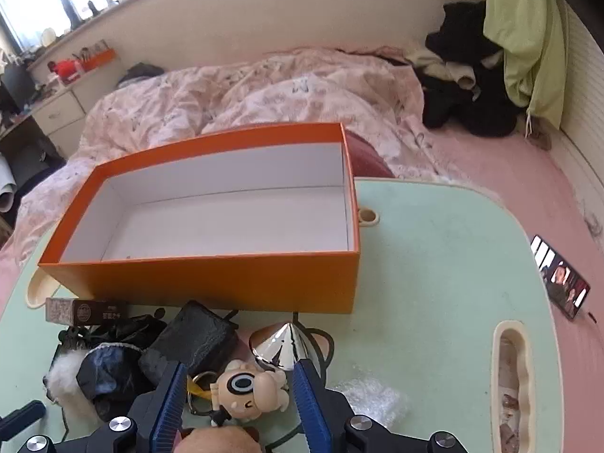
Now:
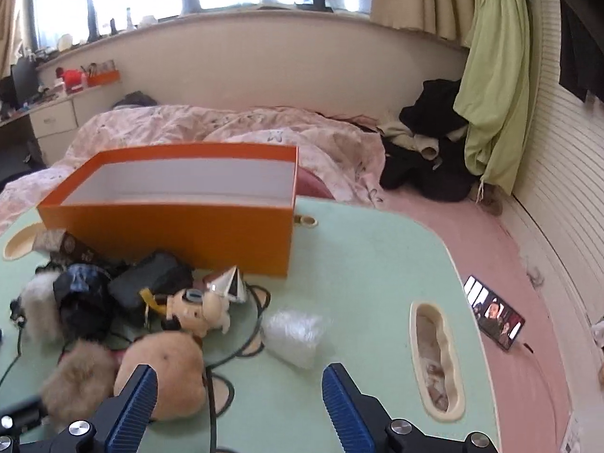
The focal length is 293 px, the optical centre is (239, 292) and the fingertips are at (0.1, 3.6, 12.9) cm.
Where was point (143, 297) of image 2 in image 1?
[182, 381]
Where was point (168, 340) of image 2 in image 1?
[219, 443]
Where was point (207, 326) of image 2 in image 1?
[262, 411]
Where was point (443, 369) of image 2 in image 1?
[519, 405]
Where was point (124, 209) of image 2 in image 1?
[143, 265]
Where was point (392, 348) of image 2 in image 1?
[471, 397]
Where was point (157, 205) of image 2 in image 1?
[183, 259]
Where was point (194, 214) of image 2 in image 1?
[232, 264]
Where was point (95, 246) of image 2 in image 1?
[116, 296]
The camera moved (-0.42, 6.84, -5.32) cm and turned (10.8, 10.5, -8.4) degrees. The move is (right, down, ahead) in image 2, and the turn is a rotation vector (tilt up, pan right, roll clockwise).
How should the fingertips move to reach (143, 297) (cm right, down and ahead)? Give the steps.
Same point in image 1: (182, 381)
Lens distortion: small
Corrected for the turn = (182, 381) rotated by (-10.8, -10.5, 8.4) degrees = (97, 438)
Parallax in y = 438 − 297 = 141 px
Pixels from centre = 438 − 292 = 146 px
Depth = (focal length × move down − pixels from centre × move ahead) / parallax = (293 × 6.84 − 146 × (-5.32)) / 141 = (2004.12 − (-776.72)) / 141 = 2780.84 / 141 = 19.7 cm
Right of the camera ≈ -6.7 cm
Down from the camera ≈ 0.3 cm
From the fingertips = (right, down, depth) − fingertips = (-6.7, 0.3, 19.7) − (0.1, 3.6, 12.9) = (-6.8, -3.3, 6.8) cm
If I closed now, would that point be between the fingertips? no
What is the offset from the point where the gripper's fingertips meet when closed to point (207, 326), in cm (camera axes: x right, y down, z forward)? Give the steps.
Same point in image 1: (262, 411)
Lens distortion: small
Corrected for the turn = (262, 411) rotated by (-10.8, -10.5, 8.4) degrees = (184, 481)
Parallax in y = 481 − 326 = 155 px
Pixels from centre = 481 − 292 = 189 px
Depth = (focal length × move down − pixels from centre × move ahead) / parallax = (293 × 6.84 − 189 × (-5.32)) / 155 = (2004.12 − (-1005.48)) / 155 = 3009.6 / 155 = 19.4 cm
Right of the camera = (x − centre x) × depth / focal length = (207 − 239) × 19.4 / 293 = -2.1 cm
Down from the camera = (y − centre y) × depth / focal length = (326 − 292) × 19.4 / 293 = 2.3 cm
From the fingertips = (right, down, depth) − fingertips = (-2.1, 2.3, 19.4) − (0.1, 3.6, 12.9) = (-2.2, -1.3, 6.5) cm
If I closed now, would that point be between the fingertips? no
